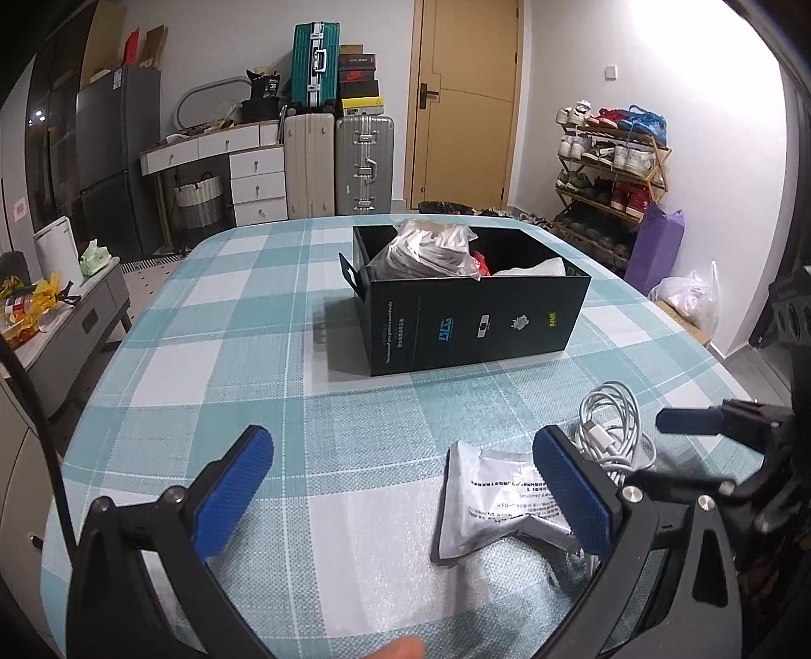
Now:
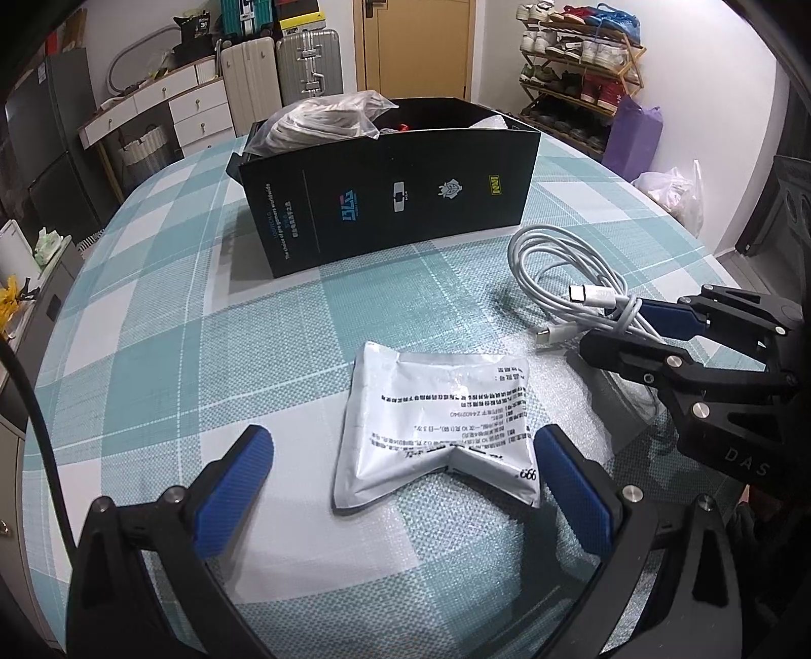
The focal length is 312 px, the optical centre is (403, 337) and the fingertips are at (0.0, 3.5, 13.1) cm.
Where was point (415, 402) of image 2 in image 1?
[495, 486]
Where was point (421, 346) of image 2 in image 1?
[496, 447]
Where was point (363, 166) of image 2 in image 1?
[464, 299]
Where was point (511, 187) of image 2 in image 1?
[563, 321]
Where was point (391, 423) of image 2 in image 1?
[479, 500]
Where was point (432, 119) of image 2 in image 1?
[499, 248]
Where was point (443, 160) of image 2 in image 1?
[520, 299]
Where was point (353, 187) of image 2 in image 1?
[452, 315]
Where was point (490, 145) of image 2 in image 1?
[554, 288]
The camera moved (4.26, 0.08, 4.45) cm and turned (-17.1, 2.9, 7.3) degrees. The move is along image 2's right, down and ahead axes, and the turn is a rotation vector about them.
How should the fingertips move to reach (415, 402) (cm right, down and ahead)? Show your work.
Match in image 1: (495, 486)
Lens distortion: too large to triangulate
Depth ≈ 11.9 cm
Right of the camera = (x - centre x) * depth / focal length = (415 - 403) * 11.9 / 312 = 0.5 cm
Down from the camera = (y - centre y) * depth / focal length = (402 - 337) * 11.9 / 312 = 2.5 cm
From the fingertips = (right, down, depth) - fingertips = (0.5, 2.5, 11.9) - (0.0, 3.5, 13.1) = (0.5, -1.0, -1.2) cm
Between the fingers? maybe
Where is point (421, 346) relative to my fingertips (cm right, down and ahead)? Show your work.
Match in image 1: (496, 447)
Lens distortion: too large to triangulate
Depth ≈ 14.4 cm
Right of the camera = (x - centre x) * depth / focal length = (421 - 403) * 14.4 / 312 = 0.8 cm
Down from the camera = (y - centre y) * depth / focal length = (346 - 337) * 14.4 / 312 = 0.4 cm
From the fingertips = (right, down, depth) - fingertips = (0.8, 0.4, 14.4) - (0.0, 3.5, 13.1) = (0.8, -3.1, 1.3) cm
Between the fingers? no
